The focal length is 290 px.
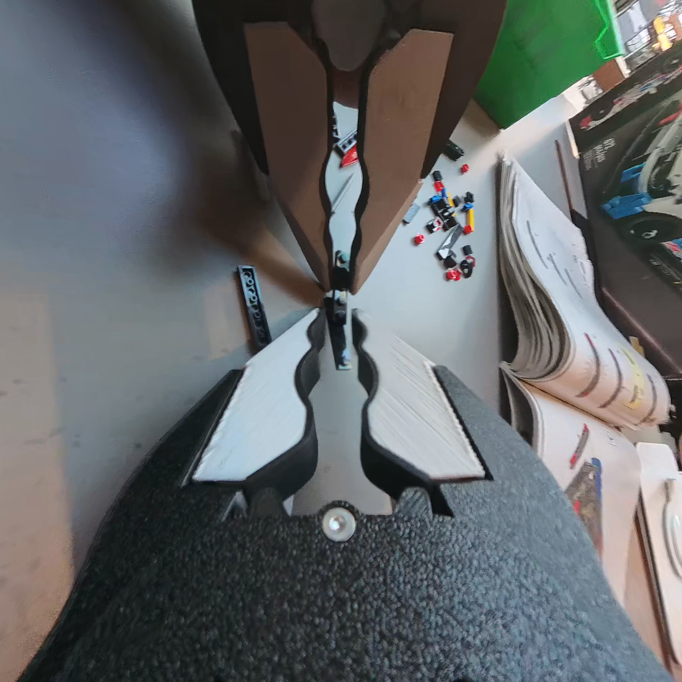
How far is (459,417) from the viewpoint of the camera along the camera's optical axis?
3.07 inches

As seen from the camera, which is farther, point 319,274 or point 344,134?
point 344,134

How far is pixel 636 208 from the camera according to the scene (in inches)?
15.82

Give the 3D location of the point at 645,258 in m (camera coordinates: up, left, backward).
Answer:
(0.110, -0.407, -0.382)

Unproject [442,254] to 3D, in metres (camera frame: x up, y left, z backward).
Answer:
(0.067, -0.079, -0.221)

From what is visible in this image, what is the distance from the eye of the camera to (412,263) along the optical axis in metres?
0.21

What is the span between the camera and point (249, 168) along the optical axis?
15.1 centimetres

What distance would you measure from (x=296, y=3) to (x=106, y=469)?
0.16 m

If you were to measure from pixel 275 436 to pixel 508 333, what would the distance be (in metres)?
0.25

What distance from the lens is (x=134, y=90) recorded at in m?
0.13

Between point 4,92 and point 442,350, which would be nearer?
point 4,92

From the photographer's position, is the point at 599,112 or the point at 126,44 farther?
the point at 599,112

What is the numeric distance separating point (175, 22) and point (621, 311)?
54.2 cm

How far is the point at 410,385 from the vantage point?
89 millimetres

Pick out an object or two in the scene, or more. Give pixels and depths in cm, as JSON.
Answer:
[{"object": "green bin", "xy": [535, 55], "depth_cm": 26.8}, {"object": "assembly", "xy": [339, 339], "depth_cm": 14.8}]

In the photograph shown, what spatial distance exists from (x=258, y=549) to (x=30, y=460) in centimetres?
9.3

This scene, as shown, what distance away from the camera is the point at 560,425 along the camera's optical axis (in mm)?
216

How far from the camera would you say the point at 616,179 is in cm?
42.8
